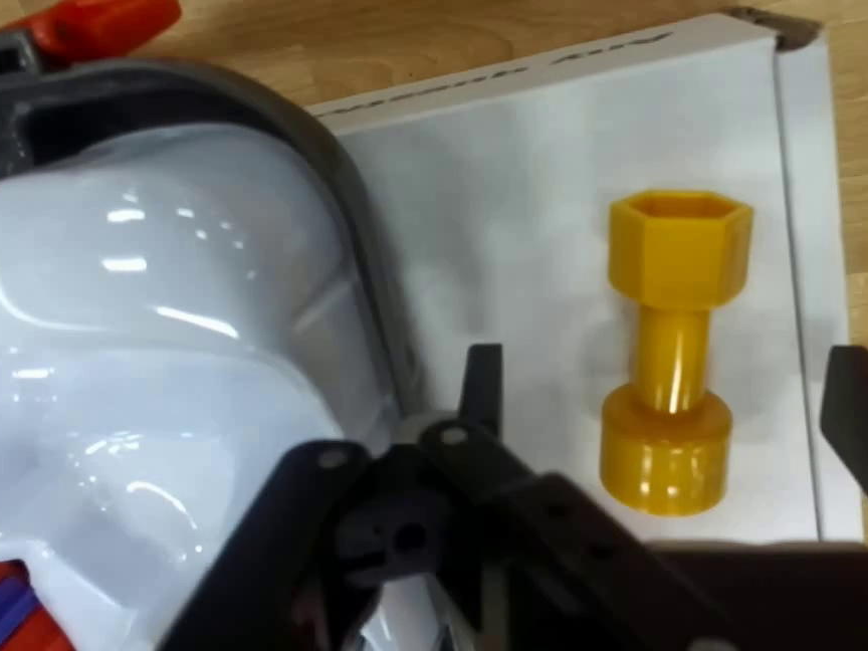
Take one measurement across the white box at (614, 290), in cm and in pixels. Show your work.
True span ≈ 10.2 cm
Opposite edges: (408, 308), (844, 271)
Apparent span = √((844 − 408)² + (308 − 271)²) = 438 px
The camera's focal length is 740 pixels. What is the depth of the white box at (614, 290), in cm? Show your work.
Distance from the camera = focal length × true span ÷ apparent span = 740 × 10.2 ÷ 438 = 17.2 cm
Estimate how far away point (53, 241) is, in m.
0.121
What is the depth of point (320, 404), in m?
0.133
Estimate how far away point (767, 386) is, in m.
0.178
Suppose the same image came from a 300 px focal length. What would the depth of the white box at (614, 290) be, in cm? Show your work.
Distance from the camera = focal length × true span ÷ apparent span = 300 × 10.2 ÷ 438 = 7.0 cm
